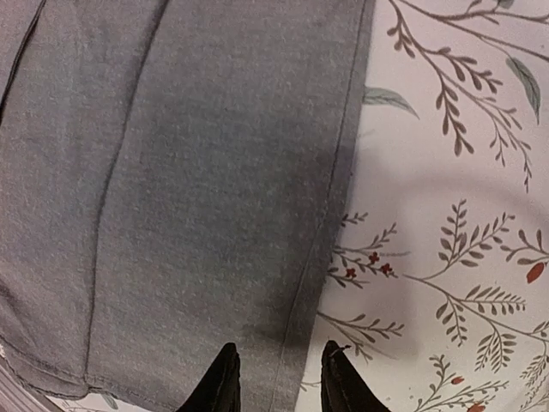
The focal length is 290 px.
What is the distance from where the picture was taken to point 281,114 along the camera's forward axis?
9.8 cm

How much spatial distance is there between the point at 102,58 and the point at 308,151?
0.10 m

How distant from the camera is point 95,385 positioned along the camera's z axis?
0.14m

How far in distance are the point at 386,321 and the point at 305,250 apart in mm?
44

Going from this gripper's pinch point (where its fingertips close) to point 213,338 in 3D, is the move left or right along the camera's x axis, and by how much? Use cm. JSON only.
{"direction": "left", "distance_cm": 2.9}

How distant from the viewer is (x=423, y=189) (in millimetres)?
93

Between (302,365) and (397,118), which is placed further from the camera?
(302,365)

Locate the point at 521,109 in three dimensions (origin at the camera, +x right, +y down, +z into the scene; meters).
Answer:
(0.095, -0.037, 0.081)

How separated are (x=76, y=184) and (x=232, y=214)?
81 millimetres

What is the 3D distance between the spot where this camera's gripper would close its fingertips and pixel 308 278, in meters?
0.03

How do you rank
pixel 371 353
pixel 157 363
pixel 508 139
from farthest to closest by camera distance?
1. pixel 157 363
2. pixel 371 353
3. pixel 508 139

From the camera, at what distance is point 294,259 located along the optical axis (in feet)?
0.34

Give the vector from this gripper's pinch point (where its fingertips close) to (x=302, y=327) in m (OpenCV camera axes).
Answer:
(0.009, -0.004, 0.015)

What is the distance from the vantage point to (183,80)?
0.334 feet

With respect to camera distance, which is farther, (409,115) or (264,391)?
(264,391)

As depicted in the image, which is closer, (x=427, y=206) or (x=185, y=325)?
(x=427, y=206)

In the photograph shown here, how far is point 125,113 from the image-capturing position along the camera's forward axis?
0.11 metres

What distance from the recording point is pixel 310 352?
0.11m

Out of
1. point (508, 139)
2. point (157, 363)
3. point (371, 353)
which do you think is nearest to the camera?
point (508, 139)

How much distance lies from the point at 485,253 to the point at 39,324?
0.26 meters

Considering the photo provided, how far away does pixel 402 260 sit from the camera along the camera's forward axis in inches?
3.86

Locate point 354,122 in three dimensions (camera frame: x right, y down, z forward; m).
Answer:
(0.027, -0.028, 0.094)

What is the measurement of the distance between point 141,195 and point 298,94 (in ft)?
0.24

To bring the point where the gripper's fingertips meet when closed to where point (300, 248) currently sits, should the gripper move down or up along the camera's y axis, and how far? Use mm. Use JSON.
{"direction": "up", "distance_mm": 37}

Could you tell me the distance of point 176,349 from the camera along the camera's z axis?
0.398 ft

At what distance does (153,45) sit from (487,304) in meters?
0.17

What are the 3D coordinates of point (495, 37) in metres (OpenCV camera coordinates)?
(0.085, -0.065, 0.078)
